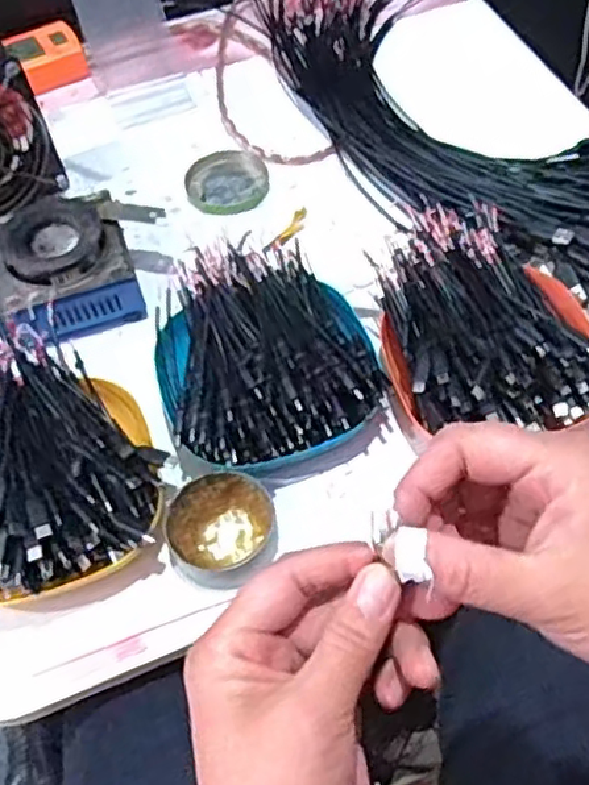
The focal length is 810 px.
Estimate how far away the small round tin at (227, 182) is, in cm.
65.8
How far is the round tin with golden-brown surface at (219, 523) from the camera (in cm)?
48.4
